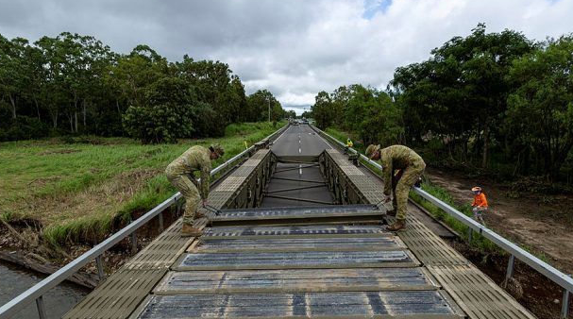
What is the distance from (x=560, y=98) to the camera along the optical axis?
977cm

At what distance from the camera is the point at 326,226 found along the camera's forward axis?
5.05m

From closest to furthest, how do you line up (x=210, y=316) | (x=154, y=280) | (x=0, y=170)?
(x=210, y=316), (x=154, y=280), (x=0, y=170)

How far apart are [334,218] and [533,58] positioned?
1145 centimetres

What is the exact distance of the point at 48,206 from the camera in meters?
10.5

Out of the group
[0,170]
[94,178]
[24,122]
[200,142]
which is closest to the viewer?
[94,178]

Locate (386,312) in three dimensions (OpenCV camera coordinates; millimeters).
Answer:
(937, 1428, 2687)

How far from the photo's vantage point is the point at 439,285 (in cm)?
310

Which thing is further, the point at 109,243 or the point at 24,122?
the point at 24,122

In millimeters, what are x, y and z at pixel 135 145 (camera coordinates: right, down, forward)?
(-13307, -1177, 27331)

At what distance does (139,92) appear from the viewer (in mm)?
33065

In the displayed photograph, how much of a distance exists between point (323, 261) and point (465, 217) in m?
2.37

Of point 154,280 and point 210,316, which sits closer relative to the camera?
point 210,316

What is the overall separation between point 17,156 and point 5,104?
67.5ft

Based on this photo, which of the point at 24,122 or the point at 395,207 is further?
the point at 24,122

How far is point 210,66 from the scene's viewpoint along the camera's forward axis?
1593 inches

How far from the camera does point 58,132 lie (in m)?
37.1

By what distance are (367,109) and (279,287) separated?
18.2 metres

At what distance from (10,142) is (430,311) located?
132 ft

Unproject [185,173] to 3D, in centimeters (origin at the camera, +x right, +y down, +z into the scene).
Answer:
(-168, 24, 512)

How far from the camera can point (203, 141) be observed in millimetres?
29410

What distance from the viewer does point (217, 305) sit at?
2921 mm

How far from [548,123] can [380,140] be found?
9270 millimetres
